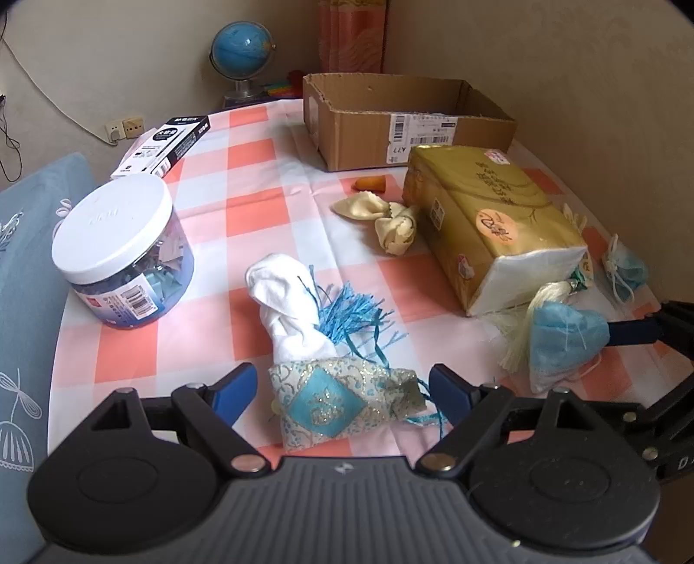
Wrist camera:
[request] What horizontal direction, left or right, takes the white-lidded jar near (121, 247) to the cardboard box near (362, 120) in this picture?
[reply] right
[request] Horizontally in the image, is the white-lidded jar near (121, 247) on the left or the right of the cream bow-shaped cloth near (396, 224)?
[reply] left
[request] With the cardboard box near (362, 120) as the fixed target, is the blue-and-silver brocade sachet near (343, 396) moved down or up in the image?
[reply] up
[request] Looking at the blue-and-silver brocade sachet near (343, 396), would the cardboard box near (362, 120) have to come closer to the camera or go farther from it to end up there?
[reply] closer
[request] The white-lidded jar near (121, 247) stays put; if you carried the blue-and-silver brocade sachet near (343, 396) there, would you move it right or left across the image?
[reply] left
